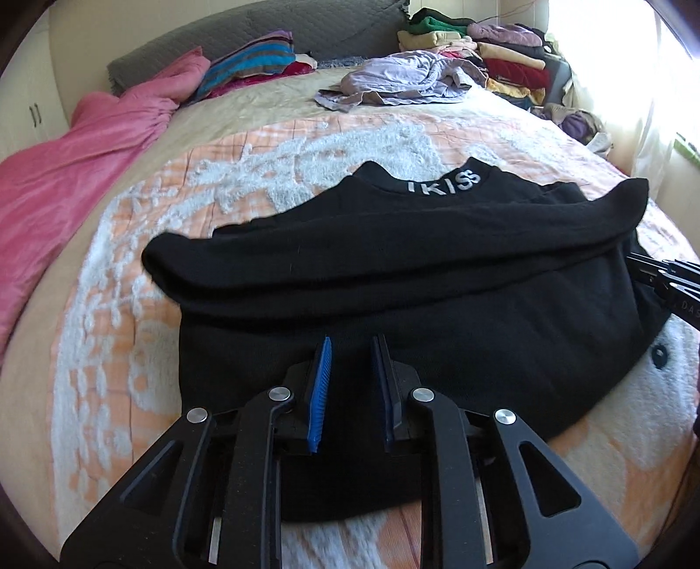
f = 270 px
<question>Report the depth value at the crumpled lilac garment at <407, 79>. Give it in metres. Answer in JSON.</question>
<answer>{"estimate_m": 0.548}</answer>
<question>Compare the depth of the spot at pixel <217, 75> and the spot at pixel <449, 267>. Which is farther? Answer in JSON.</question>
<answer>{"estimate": "spot at pixel <217, 75>"}</answer>
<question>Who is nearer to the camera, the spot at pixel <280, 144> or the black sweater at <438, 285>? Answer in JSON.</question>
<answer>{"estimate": "black sweater at <438, 285>"}</answer>
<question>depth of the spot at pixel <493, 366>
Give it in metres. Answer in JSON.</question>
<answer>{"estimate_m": 0.109}</answer>
